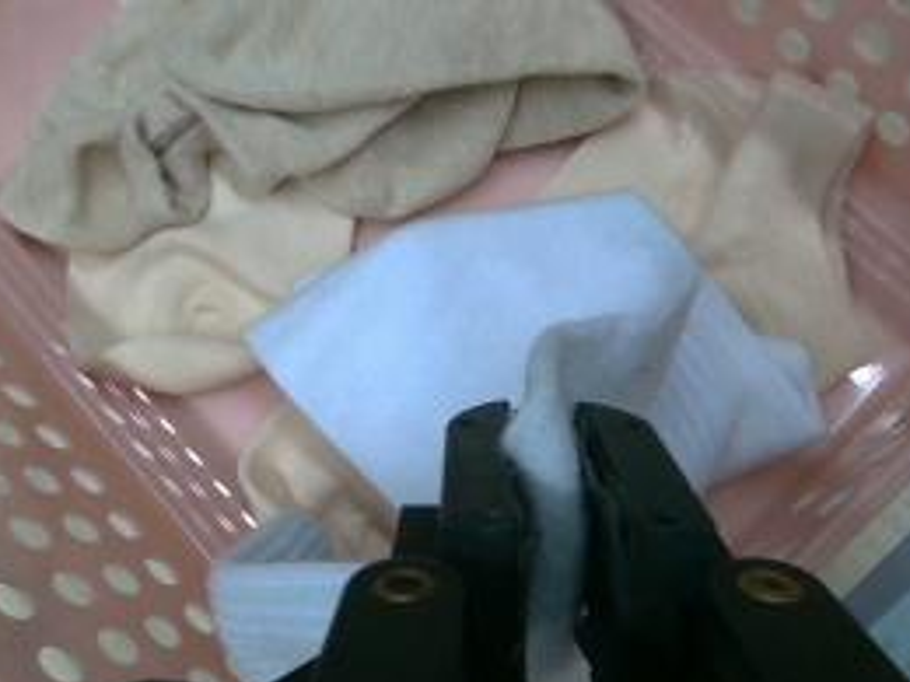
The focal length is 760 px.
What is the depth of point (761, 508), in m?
0.182
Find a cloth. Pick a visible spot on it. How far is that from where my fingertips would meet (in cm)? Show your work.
Where the fingertips would meet: pixel (535, 463), depth ≈ 11.2 cm
Cloth: pixel (344, 110), depth ≈ 18.8 cm
Ahead = object depth − fingertip depth = 18.8 − 11.2 = 7.6 cm
Right of the fingertips ≈ -4.1 cm
Down from the fingertips ≈ -8.3 cm
Straight-line distance = √(ahead² + right² + down²) = √(7.6² + (-4.1)² + (-8.3)²) = 12.0 cm
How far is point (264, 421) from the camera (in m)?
0.193
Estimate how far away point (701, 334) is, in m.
0.162
